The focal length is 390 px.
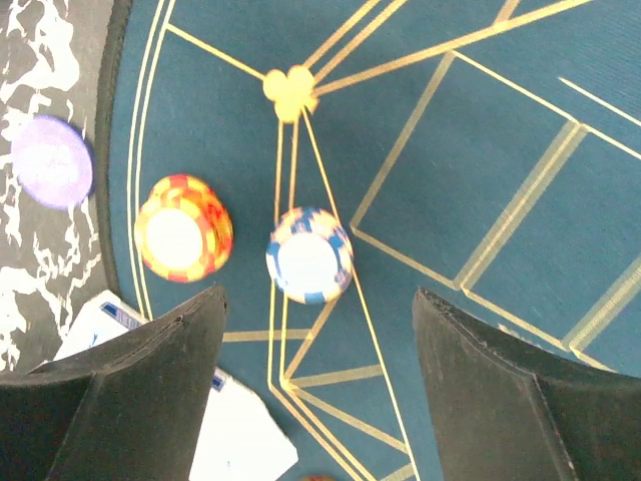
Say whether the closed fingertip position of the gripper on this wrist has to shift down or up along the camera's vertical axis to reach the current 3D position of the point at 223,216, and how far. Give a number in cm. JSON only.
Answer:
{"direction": "up", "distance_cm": 3.3}

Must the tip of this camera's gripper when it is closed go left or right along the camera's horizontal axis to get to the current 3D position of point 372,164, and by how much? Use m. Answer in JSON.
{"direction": "right", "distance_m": 0.025}

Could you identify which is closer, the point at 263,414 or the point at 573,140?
the point at 573,140

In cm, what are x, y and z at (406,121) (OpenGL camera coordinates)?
(3.7, 5.4, -17.2)

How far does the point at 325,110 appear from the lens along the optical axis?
17.6 cm

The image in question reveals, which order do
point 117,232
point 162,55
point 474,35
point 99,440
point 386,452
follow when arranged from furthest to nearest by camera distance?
point 386,452
point 117,232
point 162,55
point 474,35
point 99,440

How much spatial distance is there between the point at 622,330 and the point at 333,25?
7.66 inches

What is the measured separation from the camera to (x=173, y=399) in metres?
0.099

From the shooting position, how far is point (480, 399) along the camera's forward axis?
86 millimetres

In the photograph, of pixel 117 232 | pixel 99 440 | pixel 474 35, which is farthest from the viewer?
pixel 117 232

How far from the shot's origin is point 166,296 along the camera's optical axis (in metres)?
0.222

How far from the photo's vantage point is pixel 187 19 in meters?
0.173

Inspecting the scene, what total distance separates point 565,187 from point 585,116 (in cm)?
3.0

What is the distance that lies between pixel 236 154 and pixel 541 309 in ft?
0.543

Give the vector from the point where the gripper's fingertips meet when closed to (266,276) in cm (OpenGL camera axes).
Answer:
(-2.7, 0.3, -5.9)

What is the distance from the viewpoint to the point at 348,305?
20.6cm

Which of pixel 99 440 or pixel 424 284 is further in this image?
pixel 424 284

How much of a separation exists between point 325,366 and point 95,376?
6.53 inches

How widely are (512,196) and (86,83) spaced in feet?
0.695

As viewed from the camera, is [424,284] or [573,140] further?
[424,284]

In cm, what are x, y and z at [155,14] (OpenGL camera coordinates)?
(-7.4, 10.3, -17.4)

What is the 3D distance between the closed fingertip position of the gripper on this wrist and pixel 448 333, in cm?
5.6

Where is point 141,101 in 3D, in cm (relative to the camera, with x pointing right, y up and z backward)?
(-8.6, 6.9, -18.8)

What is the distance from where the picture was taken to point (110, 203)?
0.208 metres

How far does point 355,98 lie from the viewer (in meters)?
0.173

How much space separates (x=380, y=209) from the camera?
187 mm
